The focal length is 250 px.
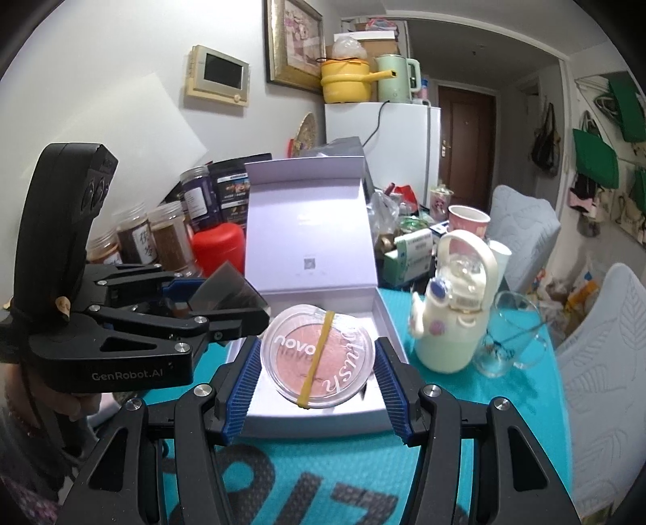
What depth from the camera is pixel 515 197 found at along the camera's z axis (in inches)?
24.28

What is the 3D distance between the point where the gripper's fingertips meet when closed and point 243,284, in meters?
0.062

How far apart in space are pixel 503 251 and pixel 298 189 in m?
0.413

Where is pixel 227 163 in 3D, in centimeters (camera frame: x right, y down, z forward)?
(-18.4, -22.6, 44.1)

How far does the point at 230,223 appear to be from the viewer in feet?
1.433

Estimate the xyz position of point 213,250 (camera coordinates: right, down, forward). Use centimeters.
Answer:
(-17.2, -4.1, 38.2)

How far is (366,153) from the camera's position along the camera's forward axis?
0.976m

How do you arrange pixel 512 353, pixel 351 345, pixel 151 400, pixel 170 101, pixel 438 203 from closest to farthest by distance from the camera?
pixel 351 345 < pixel 512 353 < pixel 151 400 < pixel 170 101 < pixel 438 203

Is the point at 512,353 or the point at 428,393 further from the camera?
the point at 512,353

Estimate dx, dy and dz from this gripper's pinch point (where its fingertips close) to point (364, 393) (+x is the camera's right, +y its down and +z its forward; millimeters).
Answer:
(59, 117, 166)

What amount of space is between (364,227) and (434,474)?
419 millimetres

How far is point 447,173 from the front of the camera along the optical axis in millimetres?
3194

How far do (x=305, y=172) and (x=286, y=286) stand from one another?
223mm

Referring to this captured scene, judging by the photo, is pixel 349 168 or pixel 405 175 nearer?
pixel 349 168

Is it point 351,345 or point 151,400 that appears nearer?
point 351,345

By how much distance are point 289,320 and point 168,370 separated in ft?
0.212

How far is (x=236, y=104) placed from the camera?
56.0 centimetres

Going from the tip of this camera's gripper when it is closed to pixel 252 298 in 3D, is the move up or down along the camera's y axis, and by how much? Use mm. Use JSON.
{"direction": "up", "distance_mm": 22}

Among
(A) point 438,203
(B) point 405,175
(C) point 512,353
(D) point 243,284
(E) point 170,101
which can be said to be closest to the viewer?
(D) point 243,284

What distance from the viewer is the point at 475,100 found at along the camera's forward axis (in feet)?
7.831

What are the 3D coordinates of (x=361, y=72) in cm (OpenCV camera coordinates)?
(18.1, -84.7, 77.2)

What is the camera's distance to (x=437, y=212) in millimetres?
773

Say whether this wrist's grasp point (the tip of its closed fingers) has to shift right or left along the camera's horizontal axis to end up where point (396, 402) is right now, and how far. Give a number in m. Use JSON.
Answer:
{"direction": "right", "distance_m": 0.027}

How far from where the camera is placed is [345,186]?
462 mm

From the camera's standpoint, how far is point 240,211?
1.564 feet

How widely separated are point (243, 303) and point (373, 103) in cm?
105.0

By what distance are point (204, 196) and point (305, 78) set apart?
31.00 inches
